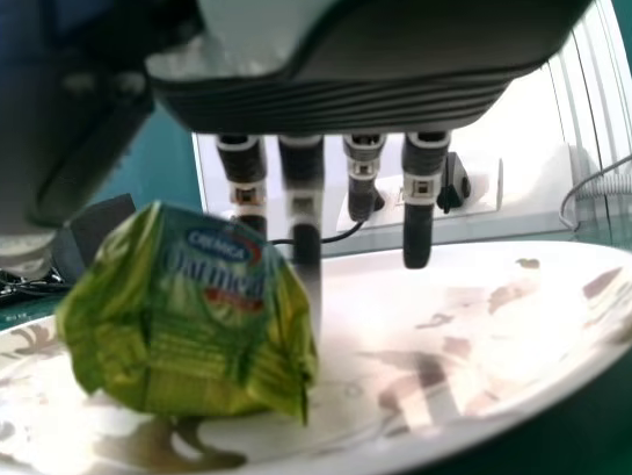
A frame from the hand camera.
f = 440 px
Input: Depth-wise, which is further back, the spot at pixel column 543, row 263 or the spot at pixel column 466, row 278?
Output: the spot at pixel column 466, row 278
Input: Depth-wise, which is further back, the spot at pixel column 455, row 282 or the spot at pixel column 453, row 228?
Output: the spot at pixel column 453, row 228
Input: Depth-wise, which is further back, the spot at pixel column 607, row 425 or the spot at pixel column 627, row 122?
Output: the spot at pixel column 627, row 122
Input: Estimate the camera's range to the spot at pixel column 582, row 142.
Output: 49.7 cm
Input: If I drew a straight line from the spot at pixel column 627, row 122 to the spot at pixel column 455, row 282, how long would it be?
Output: 43.0 cm
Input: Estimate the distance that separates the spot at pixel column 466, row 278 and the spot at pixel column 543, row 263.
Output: 4.5 cm
